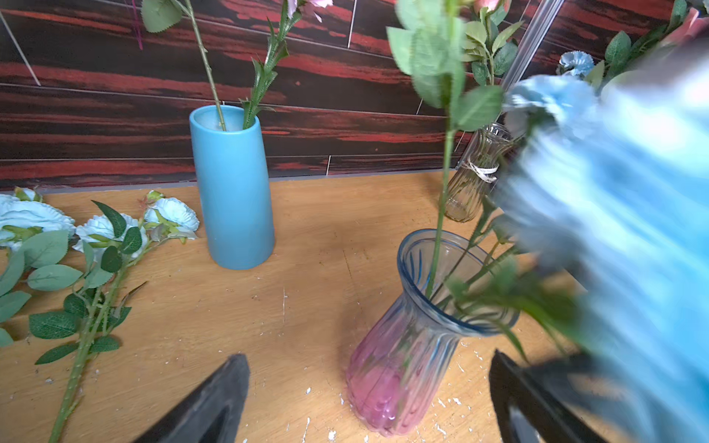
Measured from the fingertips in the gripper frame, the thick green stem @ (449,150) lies 0.070 m to the right, 0.047 m up and 0.144 m forward.
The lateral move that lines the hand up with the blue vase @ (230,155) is 0.152 m to the left.
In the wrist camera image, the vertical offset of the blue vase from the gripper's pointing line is 0.025 m up.
